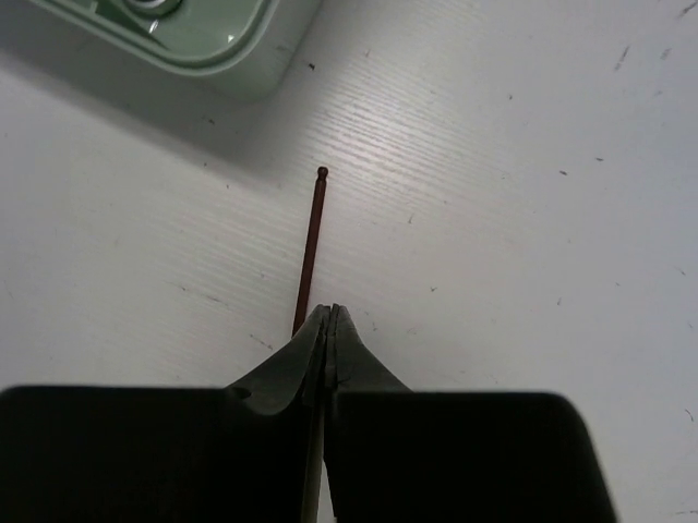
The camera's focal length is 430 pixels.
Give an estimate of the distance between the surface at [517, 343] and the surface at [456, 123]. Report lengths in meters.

approx 0.131 m

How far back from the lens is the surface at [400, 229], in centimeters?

Its depth is about 24.0 cm.

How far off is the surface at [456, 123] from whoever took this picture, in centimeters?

23.4 cm, roughly.

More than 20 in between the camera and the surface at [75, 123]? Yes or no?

no

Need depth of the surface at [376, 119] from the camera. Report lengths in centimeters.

Somewhere near 23.2 cm.

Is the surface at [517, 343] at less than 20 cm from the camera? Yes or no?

no

